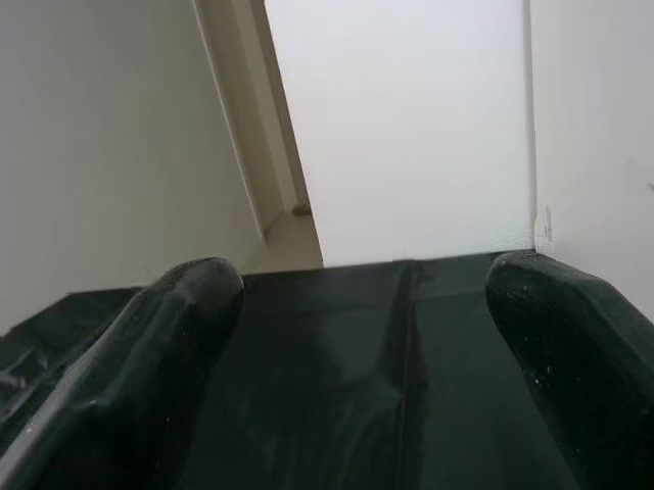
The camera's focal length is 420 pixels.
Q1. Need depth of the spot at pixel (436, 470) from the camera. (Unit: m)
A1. 0.257

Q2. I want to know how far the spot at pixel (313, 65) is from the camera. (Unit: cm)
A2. 46.3

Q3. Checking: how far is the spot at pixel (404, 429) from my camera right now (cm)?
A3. 29.2

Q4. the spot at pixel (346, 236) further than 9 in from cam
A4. yes

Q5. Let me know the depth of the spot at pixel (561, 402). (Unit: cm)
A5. 7.2

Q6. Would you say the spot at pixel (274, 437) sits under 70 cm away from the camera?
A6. yes

